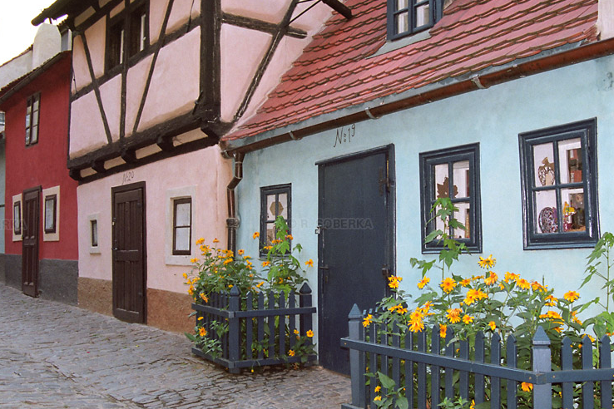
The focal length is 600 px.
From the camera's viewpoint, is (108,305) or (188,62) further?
(108,305)

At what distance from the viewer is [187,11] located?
342 inches

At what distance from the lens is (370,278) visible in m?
5.94

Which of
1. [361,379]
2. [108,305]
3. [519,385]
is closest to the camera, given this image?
[519,385]

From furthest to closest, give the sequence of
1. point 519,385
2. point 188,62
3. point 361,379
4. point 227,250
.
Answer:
point 188,62
point 227,250
point 361,379
point 519,385

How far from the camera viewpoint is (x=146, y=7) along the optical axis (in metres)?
9.96

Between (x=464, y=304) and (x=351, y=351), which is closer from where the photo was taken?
(x=464, y=304)

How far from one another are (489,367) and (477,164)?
191 centimetres

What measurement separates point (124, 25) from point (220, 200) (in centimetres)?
433

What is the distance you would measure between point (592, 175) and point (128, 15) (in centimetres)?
855

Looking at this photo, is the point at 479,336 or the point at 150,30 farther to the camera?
the point at 150,30

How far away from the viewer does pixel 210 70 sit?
8.11 m

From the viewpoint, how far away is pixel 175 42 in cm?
892

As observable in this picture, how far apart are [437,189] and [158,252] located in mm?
5549

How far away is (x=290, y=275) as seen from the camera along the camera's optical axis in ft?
22.5

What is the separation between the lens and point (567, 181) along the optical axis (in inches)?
168

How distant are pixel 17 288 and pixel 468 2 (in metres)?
14.1

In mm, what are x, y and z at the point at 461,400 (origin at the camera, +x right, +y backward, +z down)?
(954, -3666, 1211)

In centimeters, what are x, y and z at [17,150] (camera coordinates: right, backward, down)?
(-744, -1592, -140)

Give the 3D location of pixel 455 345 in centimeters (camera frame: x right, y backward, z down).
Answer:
(94, -377, 89)

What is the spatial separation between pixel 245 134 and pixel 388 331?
381 cm

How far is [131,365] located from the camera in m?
6.90

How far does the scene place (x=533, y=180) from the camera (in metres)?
4.45
